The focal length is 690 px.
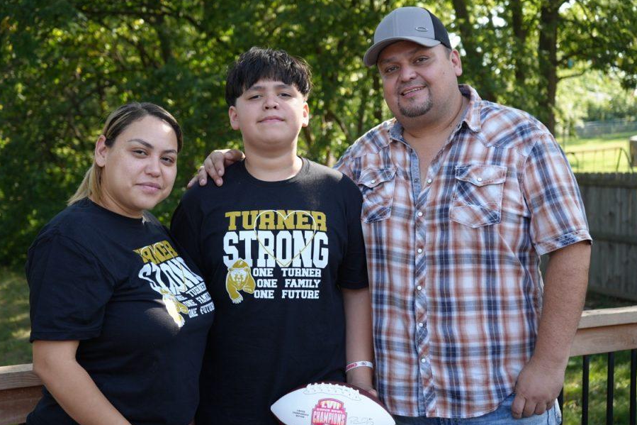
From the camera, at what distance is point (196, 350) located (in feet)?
7.45

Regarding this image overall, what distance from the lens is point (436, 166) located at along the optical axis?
105 inches

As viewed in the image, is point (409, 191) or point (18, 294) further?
point (18, 294)

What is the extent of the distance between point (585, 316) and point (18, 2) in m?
8.29

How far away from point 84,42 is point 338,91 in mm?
4864

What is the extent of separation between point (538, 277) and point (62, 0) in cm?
758

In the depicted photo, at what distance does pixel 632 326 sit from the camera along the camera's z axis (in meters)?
3.21

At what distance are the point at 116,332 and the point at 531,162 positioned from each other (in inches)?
61.6

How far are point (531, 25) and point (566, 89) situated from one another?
1395 cm

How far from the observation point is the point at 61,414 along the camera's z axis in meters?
2.11

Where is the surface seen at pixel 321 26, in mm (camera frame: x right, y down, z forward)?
(36, -2401, 8929)

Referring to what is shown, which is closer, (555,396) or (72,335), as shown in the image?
(72,335)

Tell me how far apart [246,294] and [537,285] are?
112cm

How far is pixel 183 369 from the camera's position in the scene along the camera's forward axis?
2201 mm

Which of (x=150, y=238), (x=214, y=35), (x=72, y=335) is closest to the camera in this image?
(x=72, y=335)

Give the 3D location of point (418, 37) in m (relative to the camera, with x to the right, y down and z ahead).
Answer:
(0.39, -0.68, 2.69)

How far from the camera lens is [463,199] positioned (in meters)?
2.57

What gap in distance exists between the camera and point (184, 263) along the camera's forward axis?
238 centimetres

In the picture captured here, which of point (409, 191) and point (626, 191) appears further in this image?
point (626, 191)

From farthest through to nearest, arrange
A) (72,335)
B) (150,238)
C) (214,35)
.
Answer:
(214,35) > (150,238) > (72,335)

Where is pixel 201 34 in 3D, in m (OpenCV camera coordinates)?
(-1.84, -2.79, 10.80)

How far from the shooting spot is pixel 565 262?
251 cm

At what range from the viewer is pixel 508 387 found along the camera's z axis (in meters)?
2.55
